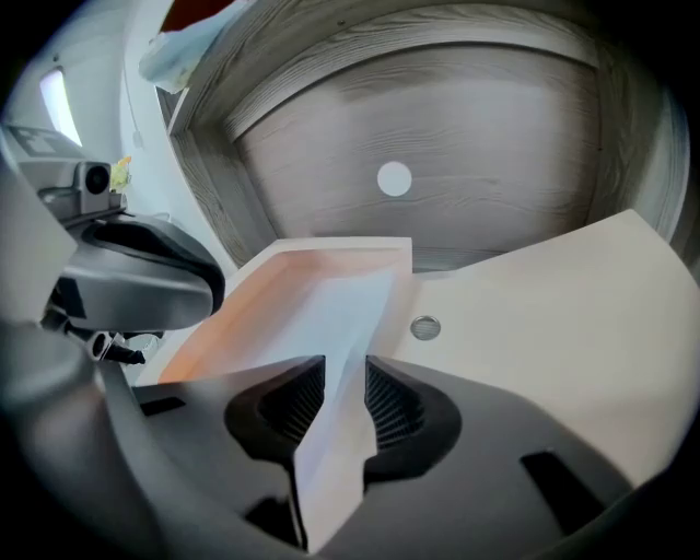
Quick one: the spot at pixel x=241, y=202 or the spot at pixel x=312, y=257, which is farther out from the camera? Answer: The spot at pixel x=241, y=202
Identify whichever of the spot at pixel x=306, y=266 and the spot at pixel x=489, y=266 lies farther from the camera. Answer: The spot at pixel x=306, y=266
Could you work out the distance between the spot at pixel x=201, y=339 and the spot at pixel x=448, y=150? Round it. Answer: 37 cm
Let me know whether the spot at pixel x=448, y=150 is farther from the camera than 30 cm. Answer yes or no. Answer: No
What's farther from the viewpoint: the spot at pixel x=327, y=135 or the spot at pixel x=201, y=339? Answer: The spot at pixel x=327, y=135
